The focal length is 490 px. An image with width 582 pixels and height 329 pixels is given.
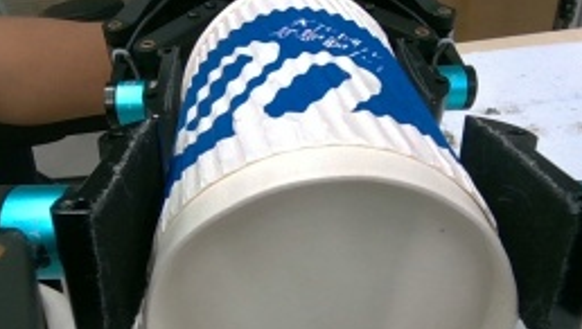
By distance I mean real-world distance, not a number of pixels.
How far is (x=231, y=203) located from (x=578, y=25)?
7.729 ft

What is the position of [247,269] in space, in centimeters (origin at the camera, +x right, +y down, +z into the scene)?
(-0.7, 1.6, 7.3)

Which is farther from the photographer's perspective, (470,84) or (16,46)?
(16,46)

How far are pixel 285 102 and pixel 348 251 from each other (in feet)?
0.085

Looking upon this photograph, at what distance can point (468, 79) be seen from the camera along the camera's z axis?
181 millimetres

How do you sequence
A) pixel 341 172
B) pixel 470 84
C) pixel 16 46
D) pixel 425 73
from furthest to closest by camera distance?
1. pixel 16 46
2. pixel 470 84
3. pixel 425 73
4. pixel 341 172

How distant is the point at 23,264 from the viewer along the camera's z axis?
63mm

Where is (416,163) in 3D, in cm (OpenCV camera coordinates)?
(1.8, 0.0, 7.1)

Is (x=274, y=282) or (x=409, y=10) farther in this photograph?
(x=409, y=10)

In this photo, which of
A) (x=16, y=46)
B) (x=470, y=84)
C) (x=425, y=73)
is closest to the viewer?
(x=425, y=73)

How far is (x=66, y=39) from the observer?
1.205 ft

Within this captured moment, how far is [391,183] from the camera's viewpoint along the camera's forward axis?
68 millimetres

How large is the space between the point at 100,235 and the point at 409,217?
4.5 centimetres

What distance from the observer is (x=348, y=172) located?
2.63 inches

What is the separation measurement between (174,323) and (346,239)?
0.099 ft

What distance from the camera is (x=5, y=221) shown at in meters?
0.077

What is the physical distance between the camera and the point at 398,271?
0.075 metres

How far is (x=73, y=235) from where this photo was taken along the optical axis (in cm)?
6.9

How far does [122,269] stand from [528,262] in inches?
2.60

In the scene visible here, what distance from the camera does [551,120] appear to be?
41.5 cm

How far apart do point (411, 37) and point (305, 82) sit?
0.107m

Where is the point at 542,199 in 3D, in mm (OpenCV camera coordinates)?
(39, 5, 77)

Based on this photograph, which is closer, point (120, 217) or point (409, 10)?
point (120, 217)
